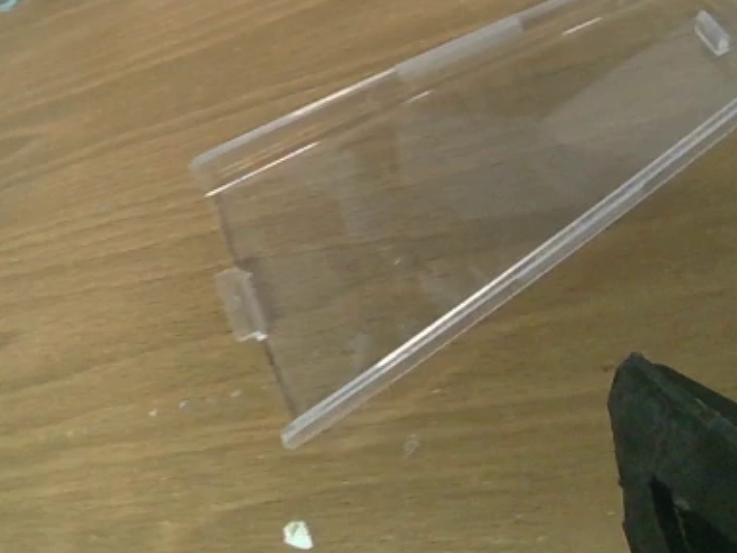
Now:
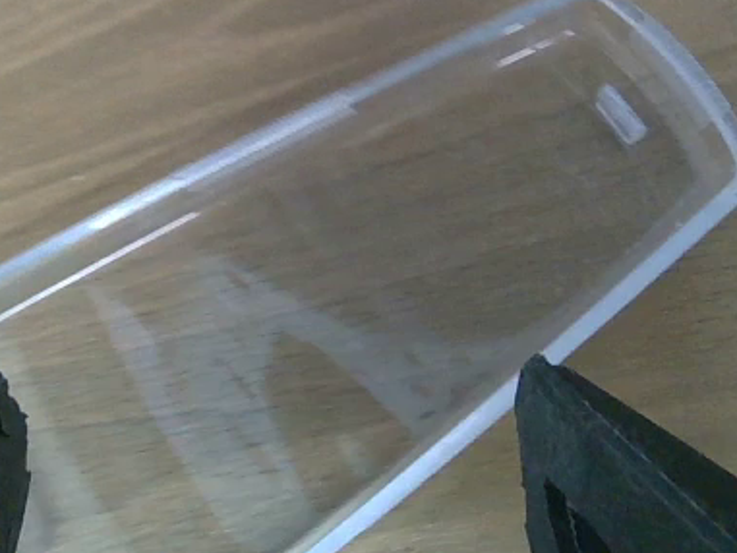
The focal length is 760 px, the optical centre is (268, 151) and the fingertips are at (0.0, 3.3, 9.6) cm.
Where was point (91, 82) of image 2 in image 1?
[326, 29]
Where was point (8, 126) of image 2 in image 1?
[261, 59]
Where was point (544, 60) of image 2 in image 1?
[661, 5]
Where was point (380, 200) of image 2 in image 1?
[536, 97]
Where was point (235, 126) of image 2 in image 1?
[432, 47]
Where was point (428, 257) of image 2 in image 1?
[568, 132]
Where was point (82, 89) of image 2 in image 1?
[318, 34]
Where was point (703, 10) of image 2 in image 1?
out of view
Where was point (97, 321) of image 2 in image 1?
[318, 182]
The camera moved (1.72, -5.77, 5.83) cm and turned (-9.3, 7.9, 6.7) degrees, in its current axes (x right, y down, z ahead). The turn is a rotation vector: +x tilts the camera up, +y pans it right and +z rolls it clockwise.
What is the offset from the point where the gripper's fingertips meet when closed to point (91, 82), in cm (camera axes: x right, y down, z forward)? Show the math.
Match in image 1: (326, 29)
Lens distortion: small
Corrected for the turn = (326, 29) rotated by (9.3, -7.9, -6.7) degrees = (199, -102)
Shift in y = -102 − 82 = -184 px
Pixels from centre = -102 − 151 = -253 px
Depth = (focal length × move down − pixels from centre × move ahead) / shift = (760 × (-5.77) − (-253) × 5.83) / (-184) = (-4385.2 − (-1474.99)) / (-184) = -2910.21 / (-184) = 15.8 cm
Right of the camera = (x − centre x) × depth / focal length = (91 − 268) × 15.8 / 760 = -3.7 cm
Down from the camera = (y − centre y) × depth / focal length = (82 − 151) × 15.8 / 760 = -1.4 cm
Offset = (right, down, depth) − fingertips = (-3.7, -1.4, 15.8) − (0.0, 3.3, 9.6) = (-3.7, -4.7, 6.2) cm
Between the fingers? no
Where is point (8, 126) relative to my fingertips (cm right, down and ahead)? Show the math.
Match in image 1: (261, 59)
Lens distortion: small
Corrected for the turn = (261, 59) rotated by (9.3, -7.9, -6.7) degrees = (135, -64)
Shift in y = -64 − 126 = -190 px
Pixels from centre = -64 − 151 = -215 px
Depth = (focal length × move down − pixels from centre × move ahead) / shift = (760 × (-5.77) − (-215) × 5.83) / (-190) = (-4385.2 − (-1253.45)) / (-190) = -3131.75 / (-190) = 16.5 cm
Right of the camera = (x − centre x) × depth / focal length = (8 − 268) × 16.5 / 760 = -5.6 cm
Down from the camera = (y − centre y) × depth / focal length = (126 − 151) × 16.5 / 760 = -0.5 cm
Offset = (right, down, depth) − fingertips = (-5.6, -0.5, 16.5) − (0.0, 3.3, 9.6) = (-5.6, -3.8, 6.9) cm
Between the fingers? no
